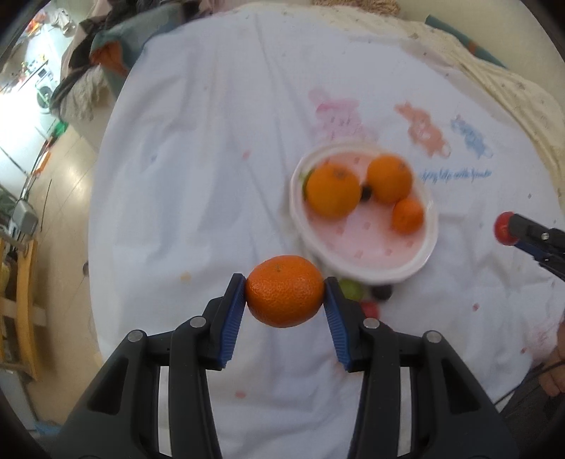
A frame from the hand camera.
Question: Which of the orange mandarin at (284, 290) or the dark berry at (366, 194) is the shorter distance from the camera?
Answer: Of the dark berry at (366, 194) and the orange mandarin at (284, 290), the one nearer the lens is the orange mandarin.

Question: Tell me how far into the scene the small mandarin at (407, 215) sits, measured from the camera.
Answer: The small mandarin at (407, 215) appears at a camera distance of 22.5 cm.

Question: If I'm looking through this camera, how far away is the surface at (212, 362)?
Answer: From the lens, the surface at (212, 362) is about 6.3 cm away.

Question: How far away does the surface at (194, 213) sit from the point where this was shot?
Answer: The distance between the lens and the surface at (194, 213) is 22.2 cm.

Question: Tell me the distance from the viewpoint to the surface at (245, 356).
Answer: Measured from the camera, the surface at (245, 356) is 17.0 cm away.

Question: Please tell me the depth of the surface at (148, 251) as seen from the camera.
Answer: In camera coordinates, the surface at (148, 251) has a depth of 19.8 cm.

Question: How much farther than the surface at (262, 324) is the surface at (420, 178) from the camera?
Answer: The depth of the surface at (420, 178) exceeds that of the surface at (262, 324) by 7.3 cm.

